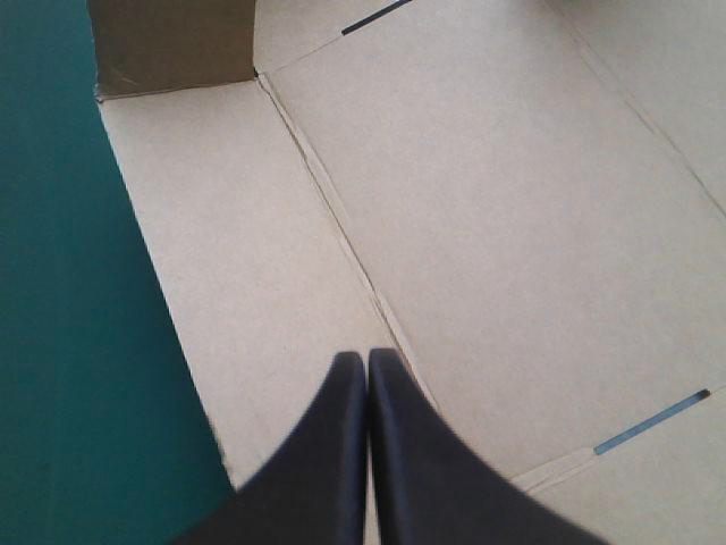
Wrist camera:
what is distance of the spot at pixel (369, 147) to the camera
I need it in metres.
0.350 metres
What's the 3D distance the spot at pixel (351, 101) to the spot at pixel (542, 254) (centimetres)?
15.6 centimetres
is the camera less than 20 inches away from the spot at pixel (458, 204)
yes
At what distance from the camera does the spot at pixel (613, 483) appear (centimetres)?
25.5 centimetres
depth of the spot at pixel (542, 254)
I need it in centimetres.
30.3 centimetres
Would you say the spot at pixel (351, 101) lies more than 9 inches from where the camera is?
yes
